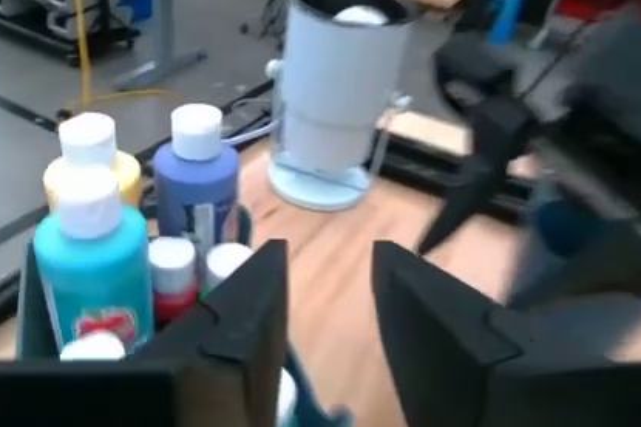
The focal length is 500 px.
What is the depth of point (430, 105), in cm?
274.1
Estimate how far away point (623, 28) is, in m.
0.189
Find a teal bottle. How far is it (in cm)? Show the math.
Pixel: (91, 235)
Edges: (85, 167), (96, 329)
Apparent span = sqrt((96 - 85)^2 + (329 - 167)^2) = 162 px
Real span ≈ 7.5 cm
Depth = focal length * real span / apparent span = 500 * 7.5 / 162 = 23.1 cm
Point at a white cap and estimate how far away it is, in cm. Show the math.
Pixel: (195, 118)
Edges: (196, 104), (196, 160)
Apparent span = 160 - 104 = 56 px
Real span ≈ 3.1 cm
Depth = focal length * real span / apparent span = 500 * 3.1 / 56 = 27.7 cm
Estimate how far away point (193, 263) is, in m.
0.281
